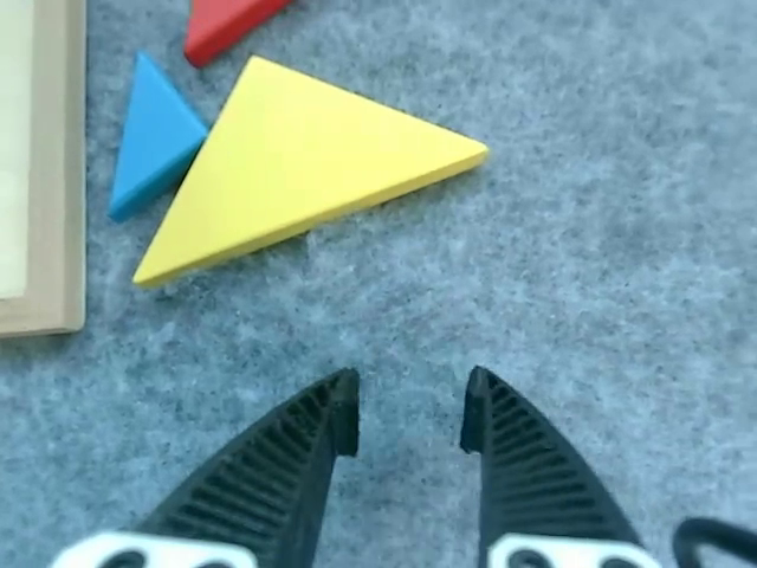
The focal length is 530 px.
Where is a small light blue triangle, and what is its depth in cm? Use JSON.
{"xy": [155, 131], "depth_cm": 13.8}
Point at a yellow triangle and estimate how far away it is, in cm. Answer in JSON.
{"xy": [297, 155], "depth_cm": 13.3}
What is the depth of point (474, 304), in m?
0.135
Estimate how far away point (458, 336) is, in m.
0.134
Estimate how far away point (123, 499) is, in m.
0.134
